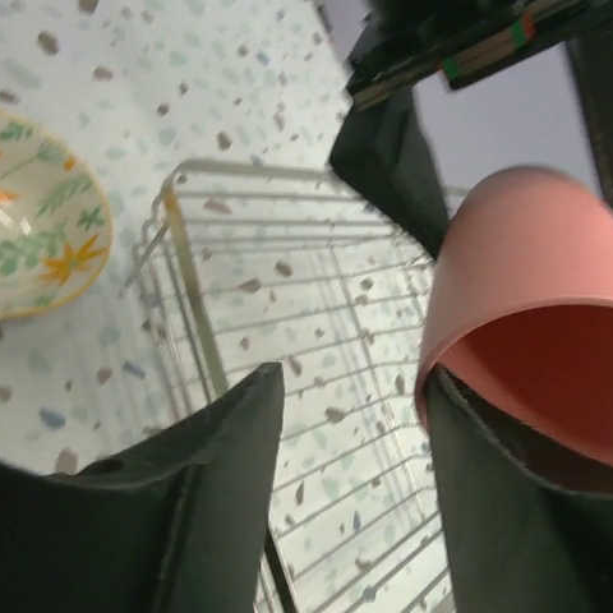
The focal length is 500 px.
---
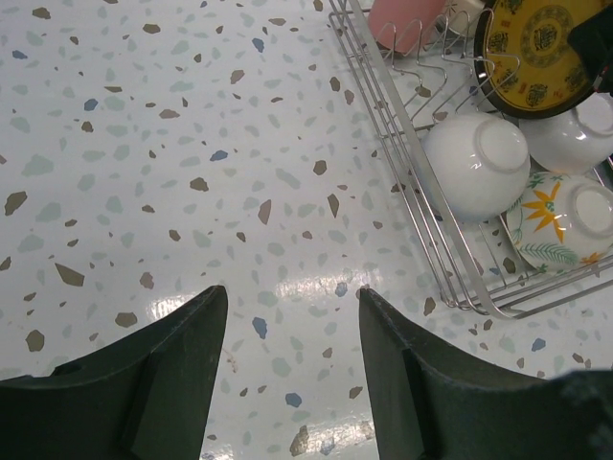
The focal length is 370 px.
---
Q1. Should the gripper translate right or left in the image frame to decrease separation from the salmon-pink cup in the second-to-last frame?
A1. Right.

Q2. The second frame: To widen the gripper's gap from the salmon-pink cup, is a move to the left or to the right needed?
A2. Left.

